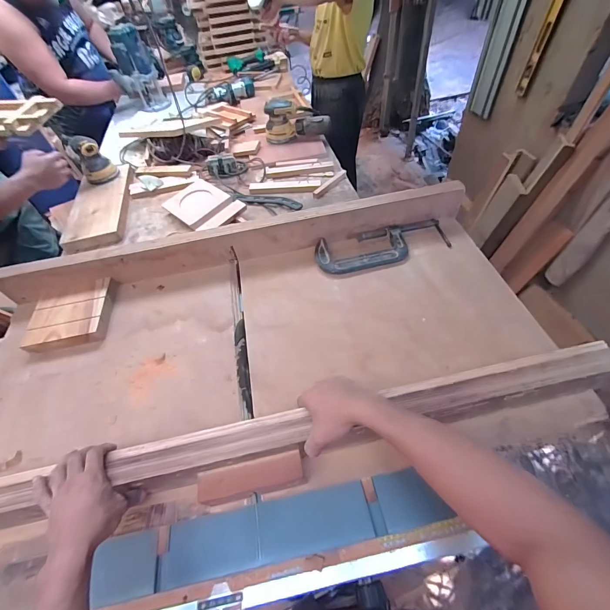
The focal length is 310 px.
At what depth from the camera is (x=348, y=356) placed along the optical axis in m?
0.64

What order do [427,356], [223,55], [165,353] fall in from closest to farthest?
1. [427,356]
2. [165,353]
3. [223,55]

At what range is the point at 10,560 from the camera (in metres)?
0.49

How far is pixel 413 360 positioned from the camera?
2.007 ft

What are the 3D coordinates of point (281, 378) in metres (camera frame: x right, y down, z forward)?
(-0.048, 0.149, 0.631)

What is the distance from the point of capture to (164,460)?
17.94 inches

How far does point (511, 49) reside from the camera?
1.44 meters

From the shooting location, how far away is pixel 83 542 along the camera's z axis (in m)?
0.37

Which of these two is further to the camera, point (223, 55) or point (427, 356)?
point (223, 55)

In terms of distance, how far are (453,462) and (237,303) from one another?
0.56 meters

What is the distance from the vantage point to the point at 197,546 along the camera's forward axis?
502 mm

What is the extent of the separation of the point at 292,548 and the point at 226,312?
476 mm

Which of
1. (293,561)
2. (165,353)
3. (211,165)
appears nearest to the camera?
(293,561)

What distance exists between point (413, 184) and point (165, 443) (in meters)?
2.40

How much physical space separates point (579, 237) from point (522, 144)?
0.52 metres

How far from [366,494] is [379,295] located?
0.40 m

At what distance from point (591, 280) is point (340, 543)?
1551 millimetres

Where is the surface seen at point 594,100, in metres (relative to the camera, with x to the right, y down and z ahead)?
(1.082, -0.766, 1.163)

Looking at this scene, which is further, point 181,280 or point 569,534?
point 181,280

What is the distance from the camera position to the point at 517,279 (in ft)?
4.99

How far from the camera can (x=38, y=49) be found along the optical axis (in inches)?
52.92

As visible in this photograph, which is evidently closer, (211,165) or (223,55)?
(211,165)

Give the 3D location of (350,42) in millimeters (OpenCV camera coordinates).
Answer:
(193, -1115, 1323)
